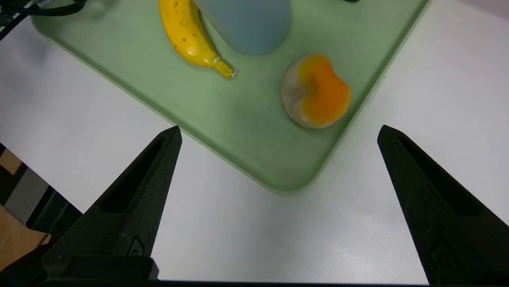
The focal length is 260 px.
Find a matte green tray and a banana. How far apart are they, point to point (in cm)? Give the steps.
Matte green tray: pixel (228, 113), depth ≈ 25.3 cm
Banana: pixel (189, 41), depth ≈ 23.5 cm
Offset across the image ≈ 7.2 cm
Depth offset = 25.3 - 23.5 = 1.8 cm
Total distance = √(offset across the image² + depth offset²) = √(7.2² + 1.8²) = 7.4 cm
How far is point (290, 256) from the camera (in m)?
0.23
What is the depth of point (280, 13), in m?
0.20
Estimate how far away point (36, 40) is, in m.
0.31
